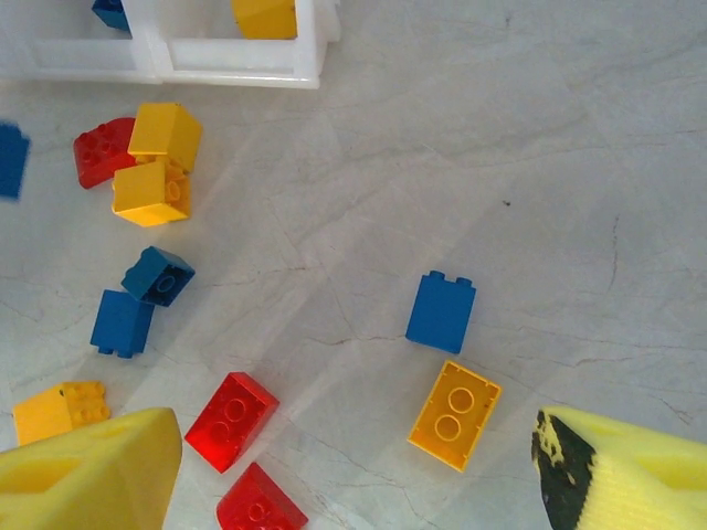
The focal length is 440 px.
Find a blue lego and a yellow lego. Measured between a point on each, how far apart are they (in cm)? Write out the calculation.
Blue lego: at (440, 315), depth ≈ 24.5 cm
Yellow lego: at (447, 430), depth ≈ 22.6 cm
Difference across the image ≈ 5.8 cm
Depth difference = 24.5 − 22.6 = 1.9 cm
Straight-line distance = √(difference across the image² + depth difference²) = √(5.8² + 1.9²) = 6.1 cm
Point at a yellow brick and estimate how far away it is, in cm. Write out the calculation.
Location: (150, 192)
Edge pixels: (151, 162), (151, 225)
Span in pixels = 225 − 162 = 63 px
True span ≈ 4.5 cm
Depth = focal length × true span ÷ span in pixels = 440 × 4.5 ÷ 63 = 31.4 cm
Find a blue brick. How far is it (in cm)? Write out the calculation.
Location: (124, 319)
Edge pixels: (96, 318), (147, 331)
Span in pixels = √((147 − 96)² + (331 − 318)²) = 53 px
True span ≈ 3.6 cm
Depth = focal length × true span ÷ span in pixels = 440 × 3.6 ÷ 53 = 29.9 cm
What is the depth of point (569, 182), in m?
0.26
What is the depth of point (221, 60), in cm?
29.0
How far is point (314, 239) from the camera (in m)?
0.29
